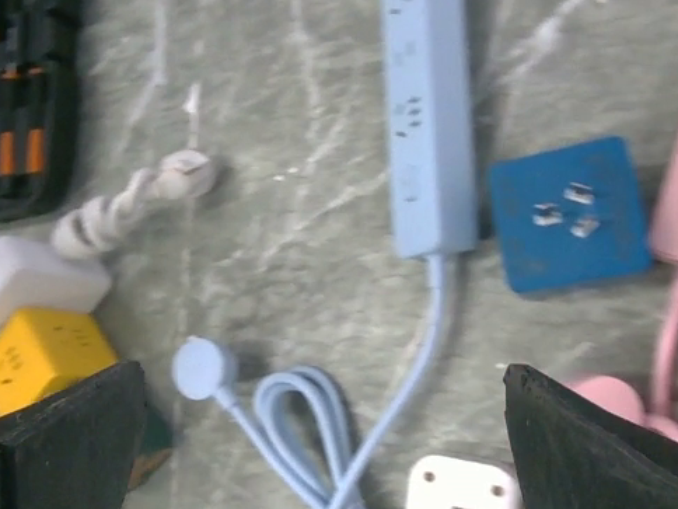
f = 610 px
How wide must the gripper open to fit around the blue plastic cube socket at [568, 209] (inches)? 2.4 inches or so.
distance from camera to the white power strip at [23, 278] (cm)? It's 37.6 centimeters away.
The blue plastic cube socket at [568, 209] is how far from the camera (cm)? The blue plastic cube socket at [568, 209] sits about 26.3 centimeters away.
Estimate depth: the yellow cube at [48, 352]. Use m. Its depth is about 0.373 meters.
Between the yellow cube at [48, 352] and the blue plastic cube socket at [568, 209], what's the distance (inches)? Somewhere around 12.2 inches.
